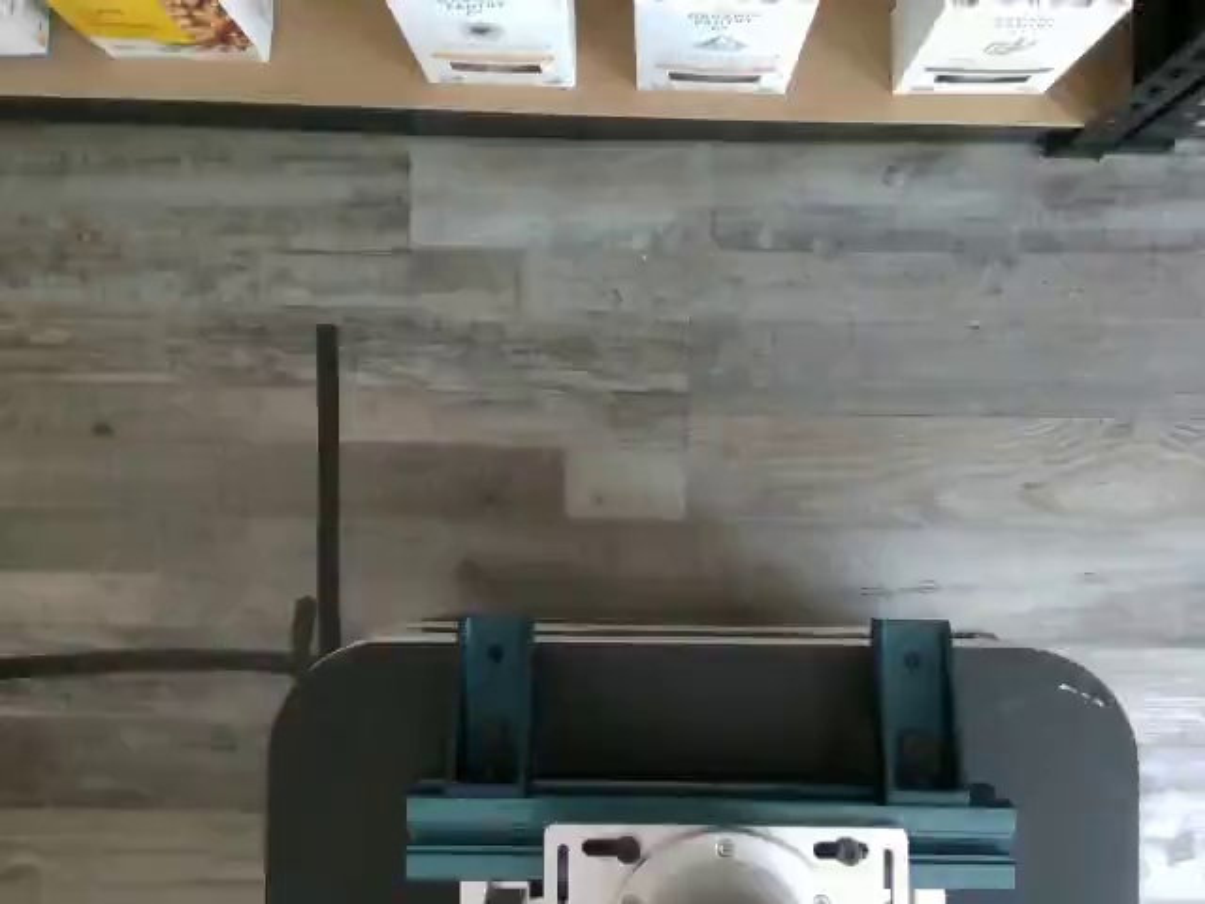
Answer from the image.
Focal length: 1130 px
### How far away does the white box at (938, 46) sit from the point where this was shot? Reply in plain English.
The white box at (938, 46) lies at roughly 803 millimeters from the camera.

